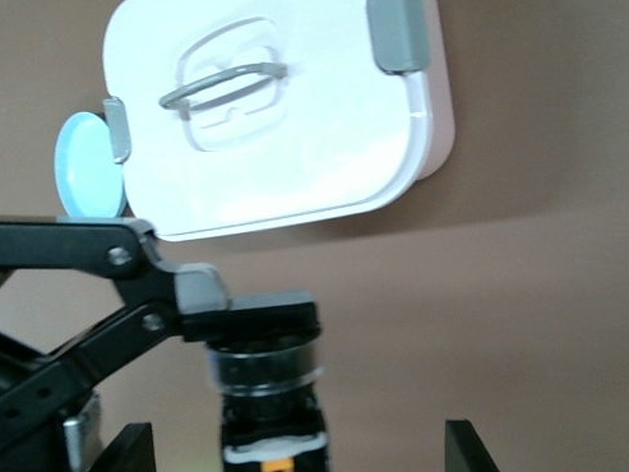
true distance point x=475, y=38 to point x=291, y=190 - 22.6 cm
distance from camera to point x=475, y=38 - 44.9 cm
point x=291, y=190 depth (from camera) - 39.4 cm
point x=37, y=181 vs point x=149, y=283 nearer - Point x=149, y=283
